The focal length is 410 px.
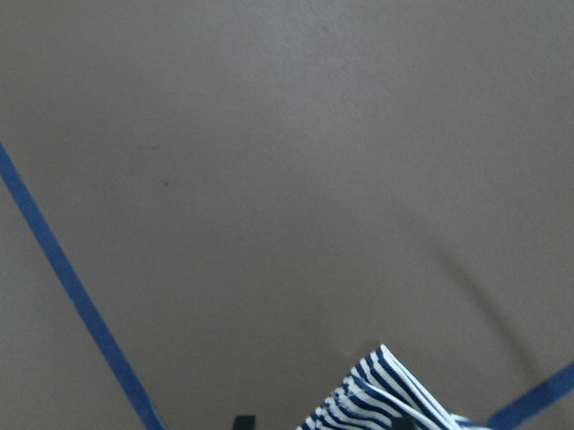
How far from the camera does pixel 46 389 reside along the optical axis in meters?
0.222

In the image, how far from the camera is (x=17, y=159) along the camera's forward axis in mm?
239

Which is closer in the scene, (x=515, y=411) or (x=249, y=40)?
(x=515, y=411)

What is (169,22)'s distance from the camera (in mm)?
235

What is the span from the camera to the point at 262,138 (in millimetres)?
221

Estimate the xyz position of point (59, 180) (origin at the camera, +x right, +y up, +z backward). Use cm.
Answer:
(-12.9, 1.9, -23.4)

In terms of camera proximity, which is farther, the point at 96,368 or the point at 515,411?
the point at 96,368

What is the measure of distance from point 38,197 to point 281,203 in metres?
0.140

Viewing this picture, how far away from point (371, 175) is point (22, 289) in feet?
0.659

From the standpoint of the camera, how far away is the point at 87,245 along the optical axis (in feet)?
0.748

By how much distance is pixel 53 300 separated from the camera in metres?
0.227

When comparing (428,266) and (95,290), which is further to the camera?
(95,290)

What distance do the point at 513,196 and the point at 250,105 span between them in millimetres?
140

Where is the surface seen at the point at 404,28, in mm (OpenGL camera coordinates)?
(61, 97, -216)

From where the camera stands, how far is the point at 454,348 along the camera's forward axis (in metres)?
0.196

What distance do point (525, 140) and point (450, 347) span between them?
10.7cm

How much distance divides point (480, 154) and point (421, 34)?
70mm

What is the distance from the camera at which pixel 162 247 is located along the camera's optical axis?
0.728 feet

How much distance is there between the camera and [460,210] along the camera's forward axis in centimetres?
20.2

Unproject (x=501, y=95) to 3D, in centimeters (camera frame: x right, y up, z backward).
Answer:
(10.6, 5.9, -20.6)

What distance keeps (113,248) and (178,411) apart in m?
0.092
